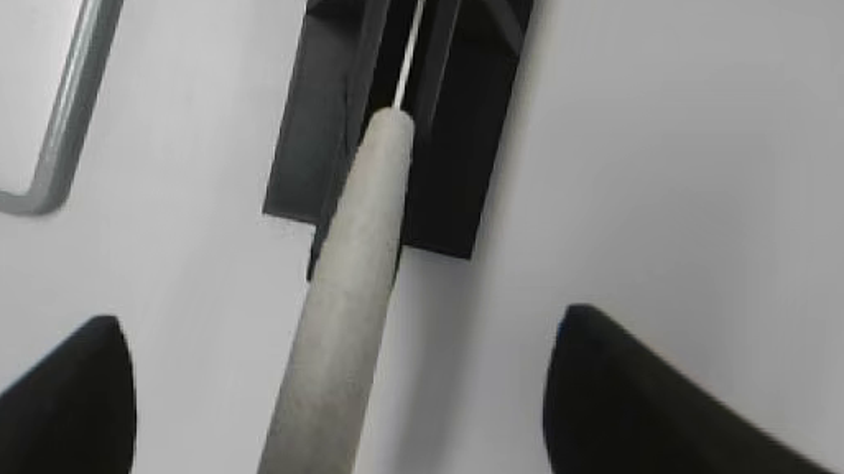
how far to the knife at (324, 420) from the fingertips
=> Approximately 0.038 m.
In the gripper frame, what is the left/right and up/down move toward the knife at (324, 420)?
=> 0.003 m to the left and 0.029 m down.
